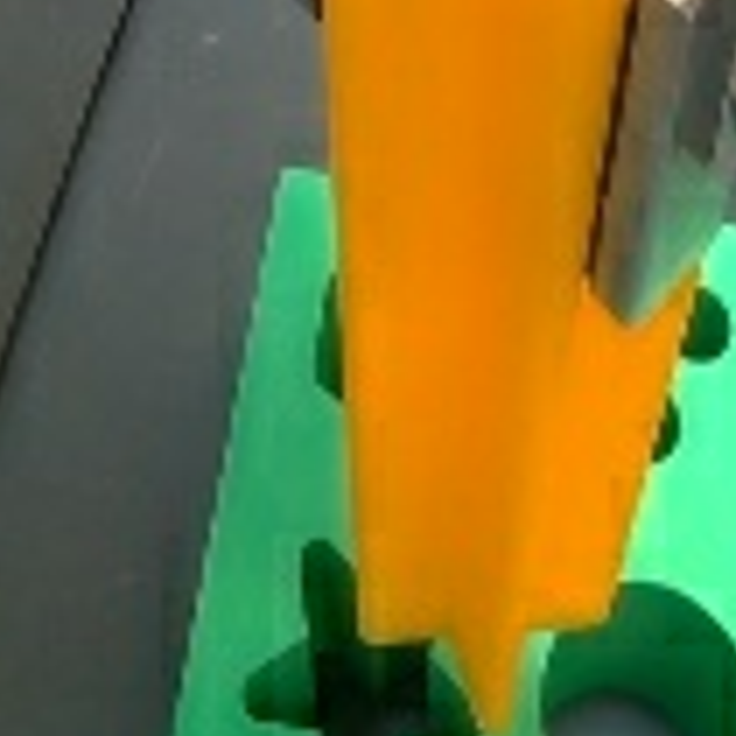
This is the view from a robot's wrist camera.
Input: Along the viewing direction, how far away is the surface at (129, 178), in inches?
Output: 16.0 inches
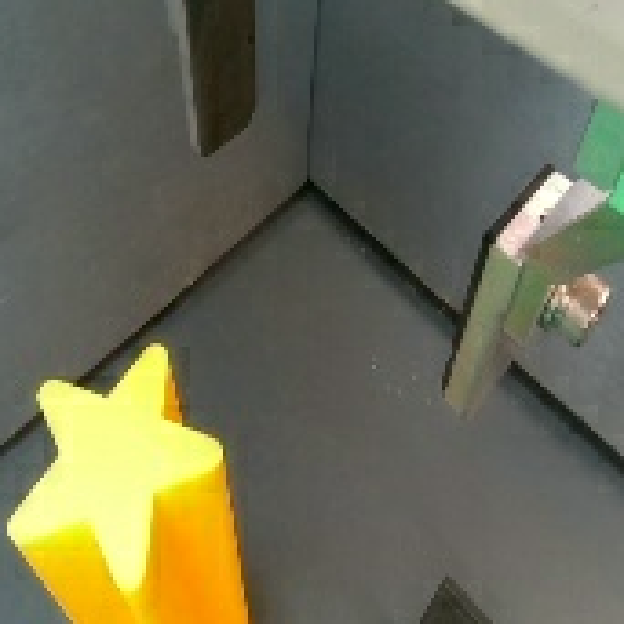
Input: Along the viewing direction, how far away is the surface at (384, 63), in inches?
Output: 13.0 inches
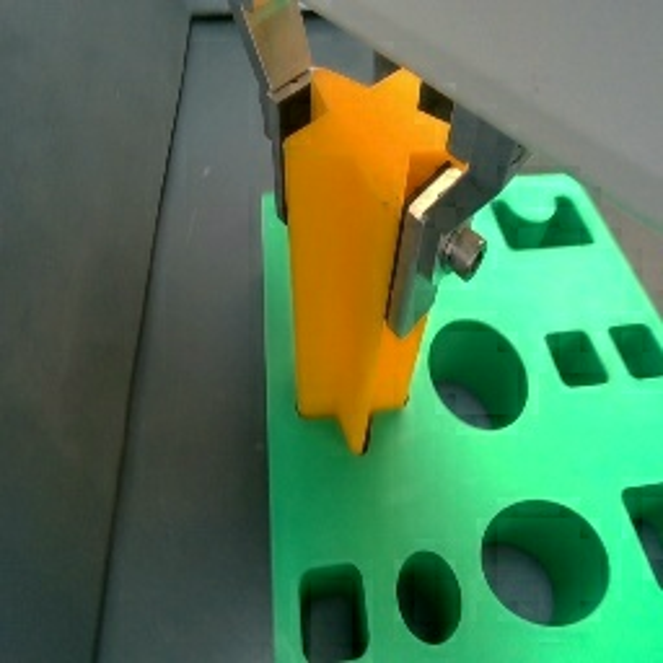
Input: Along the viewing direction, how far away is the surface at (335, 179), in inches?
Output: 5.2 inches
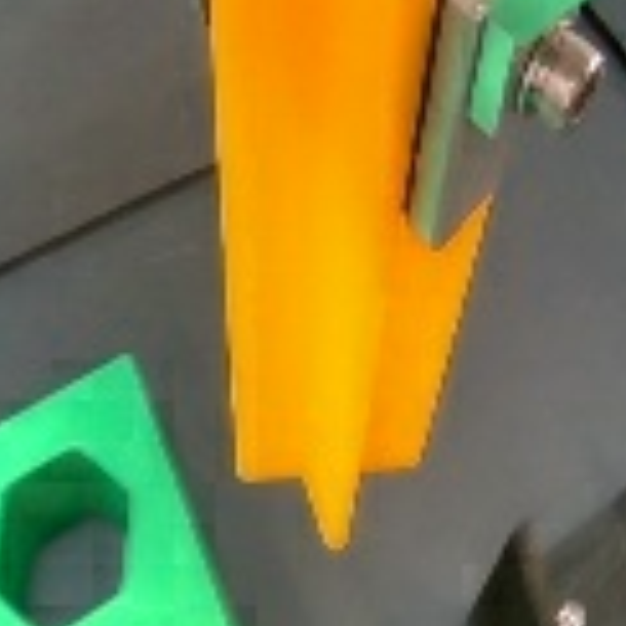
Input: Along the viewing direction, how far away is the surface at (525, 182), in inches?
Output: 17.3 inches
